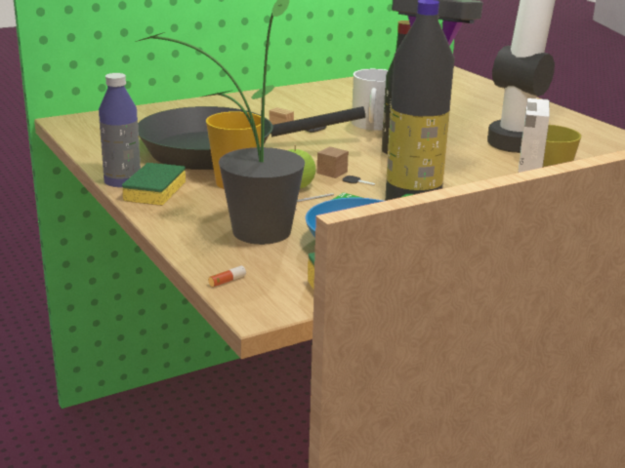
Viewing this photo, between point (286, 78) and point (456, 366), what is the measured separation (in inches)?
46.15

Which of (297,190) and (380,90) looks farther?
(380,90)

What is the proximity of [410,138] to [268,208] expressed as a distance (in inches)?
9.77

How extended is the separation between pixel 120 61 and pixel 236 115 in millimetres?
438

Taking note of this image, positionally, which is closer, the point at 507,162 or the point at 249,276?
the point at 249,276

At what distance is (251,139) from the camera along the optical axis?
4.624 feet

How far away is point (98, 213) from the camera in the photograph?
6.212ft

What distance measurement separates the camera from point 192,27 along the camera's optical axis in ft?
6.05

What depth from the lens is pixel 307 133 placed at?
171.5 centimetres

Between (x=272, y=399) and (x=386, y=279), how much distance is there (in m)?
1.29

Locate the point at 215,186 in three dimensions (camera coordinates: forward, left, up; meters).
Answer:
(1.461, 0.156, 0.076)

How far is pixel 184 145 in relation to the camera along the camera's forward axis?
63.84 inches

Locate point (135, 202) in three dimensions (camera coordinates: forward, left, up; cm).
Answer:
(139.3, 27.2, 4.9)

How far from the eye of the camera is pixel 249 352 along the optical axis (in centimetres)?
105.9

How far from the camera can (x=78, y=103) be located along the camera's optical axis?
178.3 cm

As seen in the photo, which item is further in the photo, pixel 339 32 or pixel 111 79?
pixel 339 32

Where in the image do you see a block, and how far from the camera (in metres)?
(332,162), 1.498 metres

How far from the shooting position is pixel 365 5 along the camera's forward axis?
2.03m
